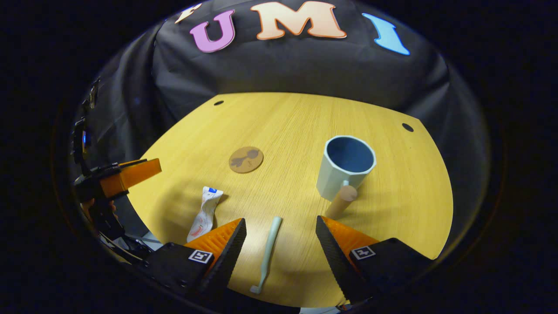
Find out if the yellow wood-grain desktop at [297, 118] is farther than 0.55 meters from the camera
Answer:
no
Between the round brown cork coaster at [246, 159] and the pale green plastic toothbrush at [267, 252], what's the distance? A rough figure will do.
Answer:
22 centimeters
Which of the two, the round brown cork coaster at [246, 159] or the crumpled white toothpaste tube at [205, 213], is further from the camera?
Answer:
the round brown cork coaster
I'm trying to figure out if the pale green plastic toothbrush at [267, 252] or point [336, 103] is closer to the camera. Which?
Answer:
the pale green plastic toothbrush at [267, 252]
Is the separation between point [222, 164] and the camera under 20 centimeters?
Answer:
no
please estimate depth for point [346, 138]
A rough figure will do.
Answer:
20 centimeters
